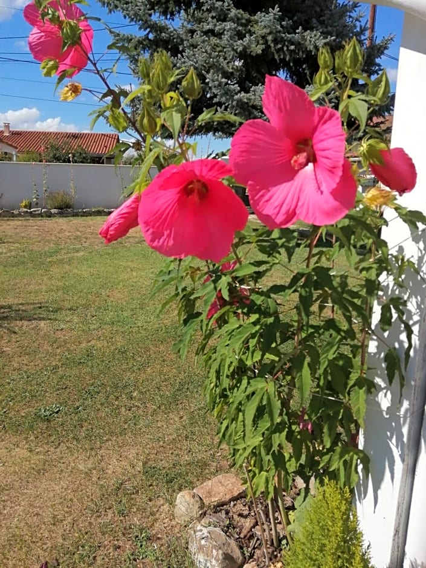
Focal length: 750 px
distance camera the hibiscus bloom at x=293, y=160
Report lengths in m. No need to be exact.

It's about 1.23 m away.

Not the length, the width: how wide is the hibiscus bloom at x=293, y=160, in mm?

183 mm

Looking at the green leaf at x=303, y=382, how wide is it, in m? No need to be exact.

0.03 m, roughly.

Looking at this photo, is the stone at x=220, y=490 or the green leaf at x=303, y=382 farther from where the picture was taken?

The stone is more distant.

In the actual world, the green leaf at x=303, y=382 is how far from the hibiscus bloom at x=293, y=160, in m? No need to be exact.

Close to 0.55 m.

